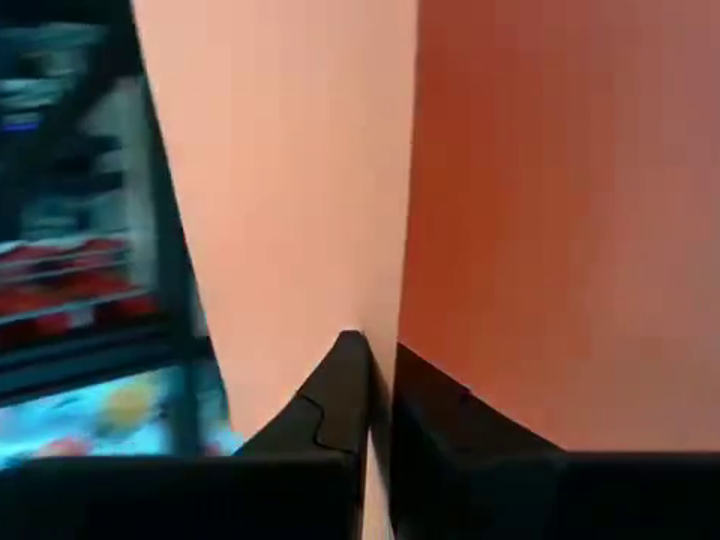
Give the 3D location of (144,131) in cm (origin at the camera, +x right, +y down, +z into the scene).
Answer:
(-15.2, -9.8, 33.2)

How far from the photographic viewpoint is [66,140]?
1.019ft

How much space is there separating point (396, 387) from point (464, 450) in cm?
2.1

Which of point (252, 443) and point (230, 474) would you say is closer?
point (230, 474)

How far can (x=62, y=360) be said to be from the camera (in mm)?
337

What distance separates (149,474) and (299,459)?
0.41 inches

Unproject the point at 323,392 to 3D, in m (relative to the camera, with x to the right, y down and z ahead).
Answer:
(-0.006, 0.018, 0.073)

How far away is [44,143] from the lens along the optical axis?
30.3 centimetres

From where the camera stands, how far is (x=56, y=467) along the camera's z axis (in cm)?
3.2

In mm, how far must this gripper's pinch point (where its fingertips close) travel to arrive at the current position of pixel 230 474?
78

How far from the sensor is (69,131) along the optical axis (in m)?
0.31

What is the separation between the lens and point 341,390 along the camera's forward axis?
0.243 feet

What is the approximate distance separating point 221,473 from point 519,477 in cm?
2.6

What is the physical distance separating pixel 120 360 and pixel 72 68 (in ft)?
0.68

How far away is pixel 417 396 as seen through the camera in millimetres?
74

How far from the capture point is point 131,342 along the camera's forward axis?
357 millimetres

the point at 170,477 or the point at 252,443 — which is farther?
the point at 252,443

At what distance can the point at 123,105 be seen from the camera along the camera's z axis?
323 mm

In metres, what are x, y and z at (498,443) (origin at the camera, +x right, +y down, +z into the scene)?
(0.017, 0.021, 0.060)

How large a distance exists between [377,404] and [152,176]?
30.8 cm

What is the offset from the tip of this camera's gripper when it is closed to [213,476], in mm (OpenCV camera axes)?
(-13, -5, -77)
